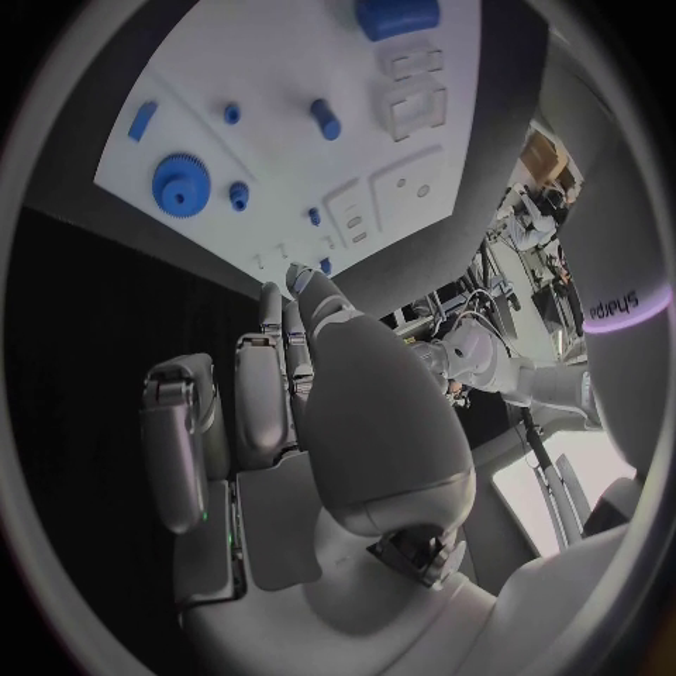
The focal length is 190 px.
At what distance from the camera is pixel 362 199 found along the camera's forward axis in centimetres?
23.5

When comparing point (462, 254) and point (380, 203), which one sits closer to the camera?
point (380, 203)

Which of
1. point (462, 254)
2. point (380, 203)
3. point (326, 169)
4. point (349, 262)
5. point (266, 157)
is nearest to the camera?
point (266, 157)

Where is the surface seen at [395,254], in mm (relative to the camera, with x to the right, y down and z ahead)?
(141, -149, 401)

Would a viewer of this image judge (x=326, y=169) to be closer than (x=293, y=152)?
No

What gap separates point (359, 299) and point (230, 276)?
1.183 feet

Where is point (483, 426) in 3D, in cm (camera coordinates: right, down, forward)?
(234.2, 110.9, 227.0)

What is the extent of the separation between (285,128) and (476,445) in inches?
138.66

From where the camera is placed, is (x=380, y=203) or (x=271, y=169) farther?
(x=380, y=203)

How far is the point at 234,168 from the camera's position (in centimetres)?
14.6

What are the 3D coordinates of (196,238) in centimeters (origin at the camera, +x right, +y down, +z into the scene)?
(-16.9, -9.7, 18.9)

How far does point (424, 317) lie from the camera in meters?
1.661

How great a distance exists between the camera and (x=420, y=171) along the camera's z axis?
20.9 centimetres

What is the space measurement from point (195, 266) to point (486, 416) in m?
3.435

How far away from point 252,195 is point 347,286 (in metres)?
0.300

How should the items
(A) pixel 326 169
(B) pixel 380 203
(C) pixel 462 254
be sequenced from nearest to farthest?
(A) pixel 326 169 → (B) pixel 380 203 → (C) pixel 462 254

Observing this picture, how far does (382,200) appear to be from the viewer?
242 millimetres

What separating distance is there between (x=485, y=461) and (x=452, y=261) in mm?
2671

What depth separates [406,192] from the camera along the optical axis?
237 mm

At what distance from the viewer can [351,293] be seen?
0.489 metres

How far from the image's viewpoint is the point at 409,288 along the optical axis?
590 mm

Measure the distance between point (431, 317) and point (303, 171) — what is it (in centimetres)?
173.1

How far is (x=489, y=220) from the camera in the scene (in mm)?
360
